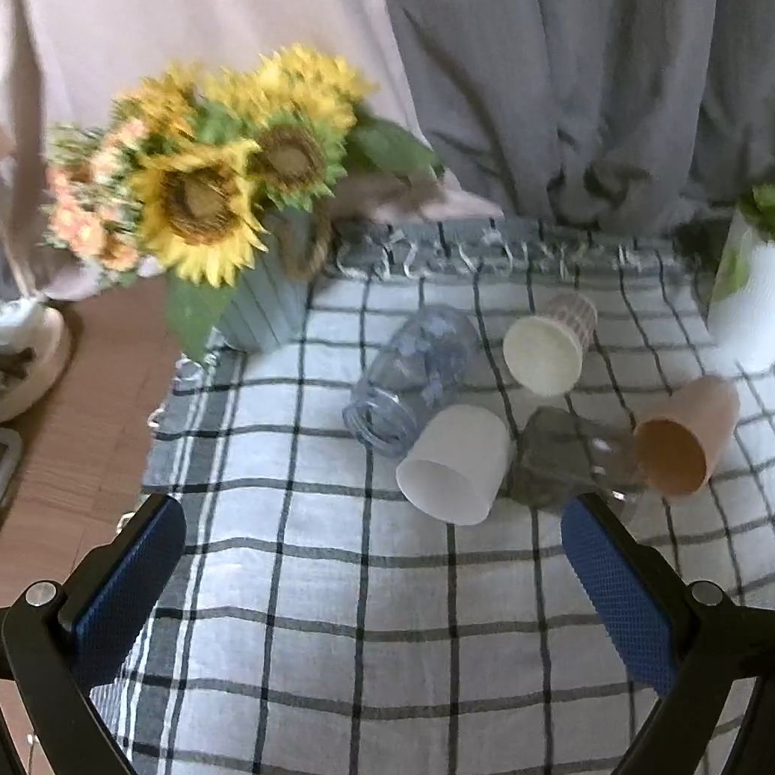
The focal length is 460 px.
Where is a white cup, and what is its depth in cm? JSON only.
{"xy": [454, 467], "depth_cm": 27.4}
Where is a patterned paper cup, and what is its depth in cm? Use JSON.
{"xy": [546, 346], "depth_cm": 36.3}
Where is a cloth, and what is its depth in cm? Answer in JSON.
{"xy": [338, 656], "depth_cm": 24.9}
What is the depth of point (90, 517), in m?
0.32
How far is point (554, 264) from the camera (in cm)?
50.3
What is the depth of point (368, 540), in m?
0.30
